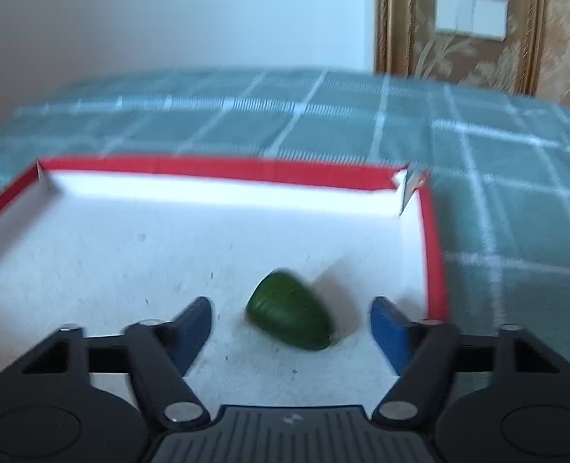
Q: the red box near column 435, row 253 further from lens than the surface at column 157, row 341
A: yes
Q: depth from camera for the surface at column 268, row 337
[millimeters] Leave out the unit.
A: 173
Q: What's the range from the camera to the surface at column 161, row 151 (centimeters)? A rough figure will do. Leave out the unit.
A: 34
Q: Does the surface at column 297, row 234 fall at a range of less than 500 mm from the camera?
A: yes
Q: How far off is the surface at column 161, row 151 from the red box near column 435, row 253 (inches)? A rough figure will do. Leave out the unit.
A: 11
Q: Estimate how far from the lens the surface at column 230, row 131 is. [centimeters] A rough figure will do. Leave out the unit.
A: 36
